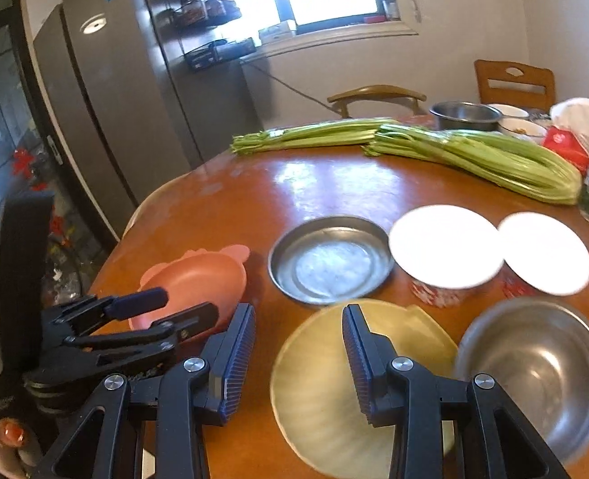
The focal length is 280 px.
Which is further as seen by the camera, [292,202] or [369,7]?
[369,7]

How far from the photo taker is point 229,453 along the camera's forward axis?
0.567ft

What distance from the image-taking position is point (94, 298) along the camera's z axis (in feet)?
0.61

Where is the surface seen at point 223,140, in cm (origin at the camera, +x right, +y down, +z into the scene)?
(-32.8, -45.1, 118.6)

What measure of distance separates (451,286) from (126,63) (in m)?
1.18

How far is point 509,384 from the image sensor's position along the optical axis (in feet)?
0.49

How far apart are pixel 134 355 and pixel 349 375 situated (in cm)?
16.2

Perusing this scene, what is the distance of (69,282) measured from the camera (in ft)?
3.84

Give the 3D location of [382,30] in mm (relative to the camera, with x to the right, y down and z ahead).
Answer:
(415, -1003, 1000)

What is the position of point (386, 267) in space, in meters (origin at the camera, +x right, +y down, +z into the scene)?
(0.098, 0.030, 0.283)

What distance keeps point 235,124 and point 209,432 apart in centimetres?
131.9

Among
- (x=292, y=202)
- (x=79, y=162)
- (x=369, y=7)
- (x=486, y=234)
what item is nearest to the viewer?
(x=486, y=234)

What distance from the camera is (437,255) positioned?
21.7 cm

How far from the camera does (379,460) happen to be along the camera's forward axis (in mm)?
141

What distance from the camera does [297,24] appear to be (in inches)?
45.47

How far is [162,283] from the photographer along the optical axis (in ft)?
1.10

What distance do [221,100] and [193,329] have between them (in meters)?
1.24

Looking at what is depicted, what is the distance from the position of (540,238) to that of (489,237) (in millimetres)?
71

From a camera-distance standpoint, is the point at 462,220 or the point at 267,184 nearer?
the point at 462,220

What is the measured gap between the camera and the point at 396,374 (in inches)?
2.82

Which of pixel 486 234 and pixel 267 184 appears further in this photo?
pixel 267 184

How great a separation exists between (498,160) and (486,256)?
9.02 inches

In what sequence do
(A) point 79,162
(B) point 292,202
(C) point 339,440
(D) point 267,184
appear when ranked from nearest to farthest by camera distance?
(C) point 339,440 → (B) point 292,202 → (D) point 267,184 → (A) point 79,162
